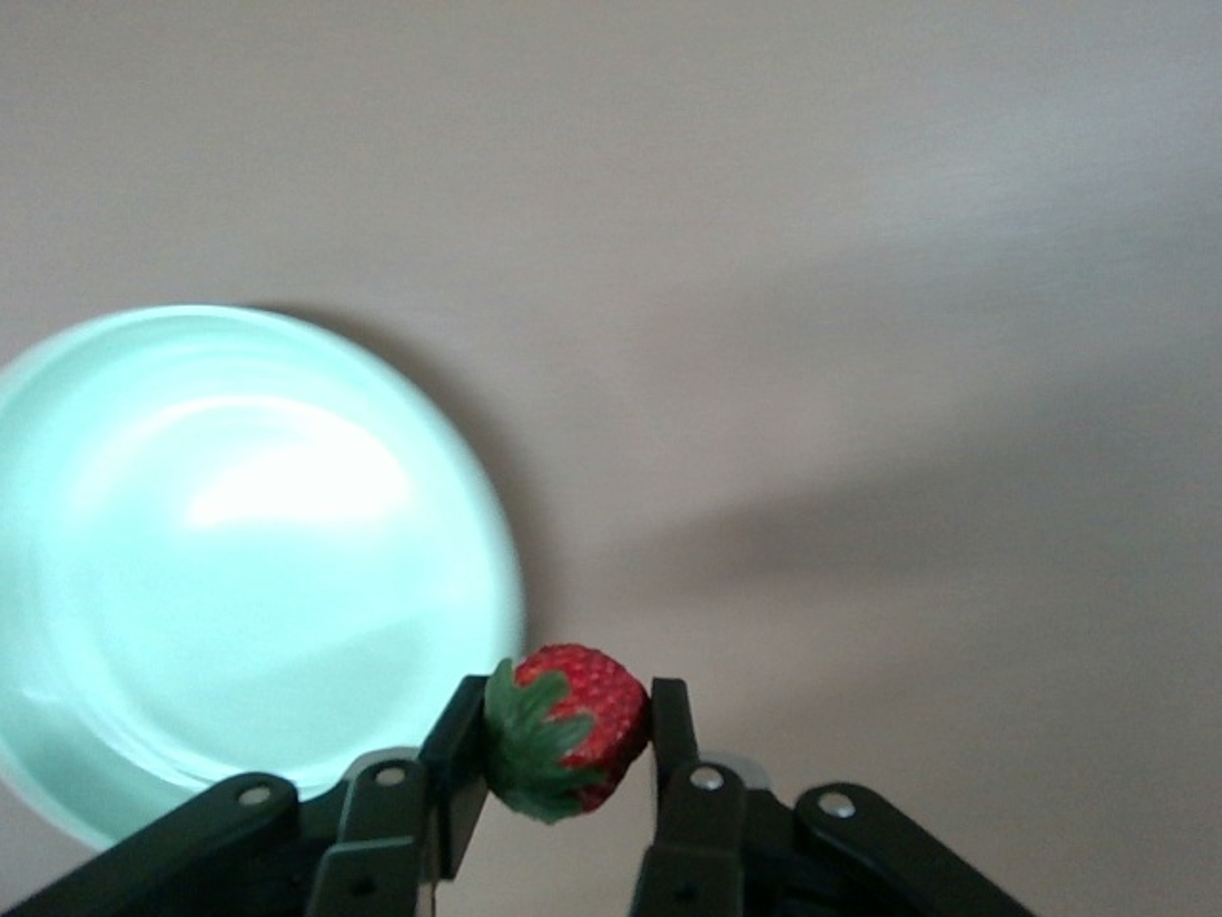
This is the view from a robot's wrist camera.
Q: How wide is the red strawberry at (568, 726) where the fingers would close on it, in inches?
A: Probably around 1.2 in.
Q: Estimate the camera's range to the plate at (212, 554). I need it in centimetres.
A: Depth: 26.2 cm.
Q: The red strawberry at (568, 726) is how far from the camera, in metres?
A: Around 0.128 m.
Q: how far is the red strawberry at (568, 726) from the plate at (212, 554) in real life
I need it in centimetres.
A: I'd say 19.1 cm.
